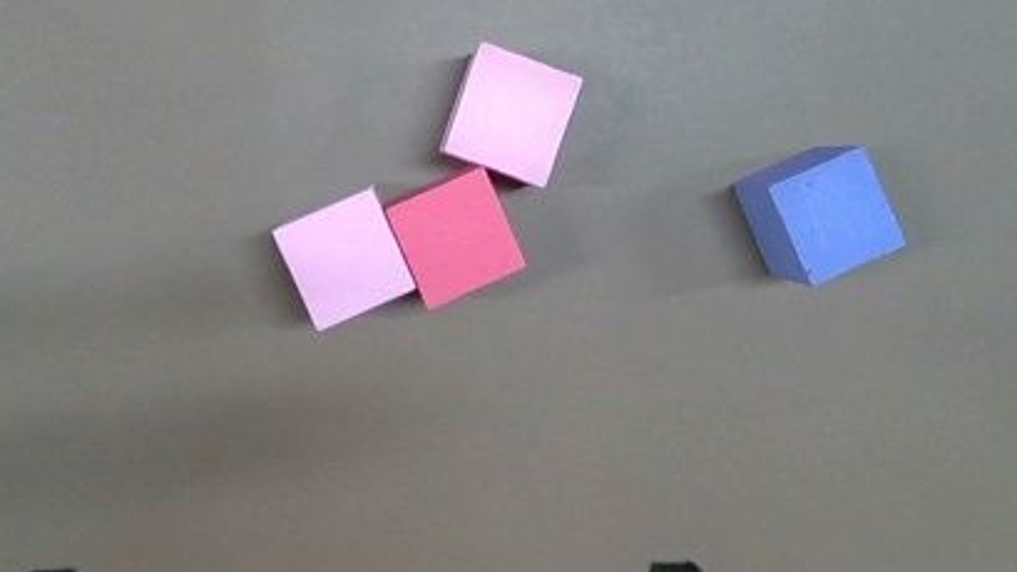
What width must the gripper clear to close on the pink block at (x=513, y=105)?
2.4 in
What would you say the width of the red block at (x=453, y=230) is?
2.2 in
